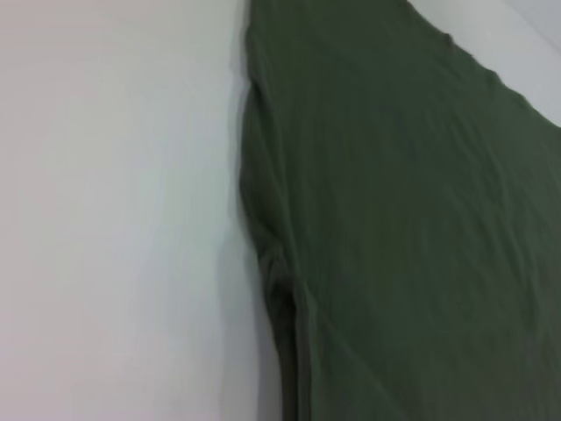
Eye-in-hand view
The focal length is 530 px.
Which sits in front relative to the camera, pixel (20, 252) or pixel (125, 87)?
pixel (20, 252)
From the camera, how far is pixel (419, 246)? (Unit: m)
0.360
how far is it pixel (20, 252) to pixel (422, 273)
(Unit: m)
0.243
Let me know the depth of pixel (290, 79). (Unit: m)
0.365
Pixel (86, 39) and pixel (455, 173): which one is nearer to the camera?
pixel (86, 39)
